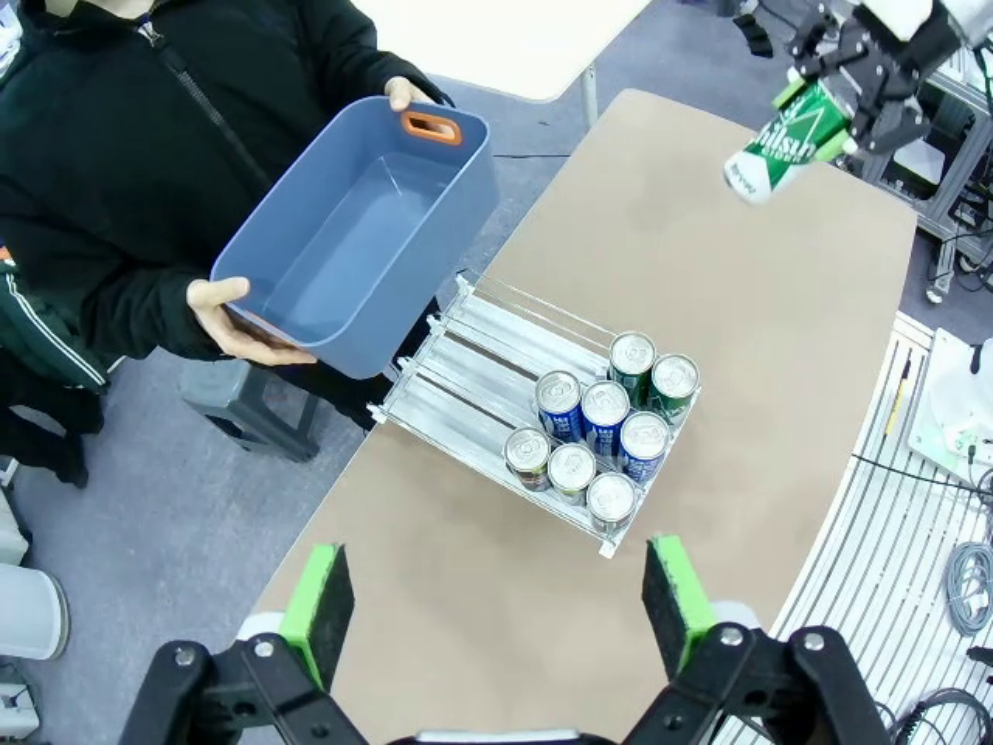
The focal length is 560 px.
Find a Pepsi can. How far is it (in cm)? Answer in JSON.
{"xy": [556, 391], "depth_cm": 60.2}
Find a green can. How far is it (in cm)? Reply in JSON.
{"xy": [809, 131], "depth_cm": 38.0}
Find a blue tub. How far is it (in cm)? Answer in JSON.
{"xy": [366, 224], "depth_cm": 61.7}
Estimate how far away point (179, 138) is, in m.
0.52
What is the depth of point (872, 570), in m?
0.69
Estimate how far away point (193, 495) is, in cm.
177.7
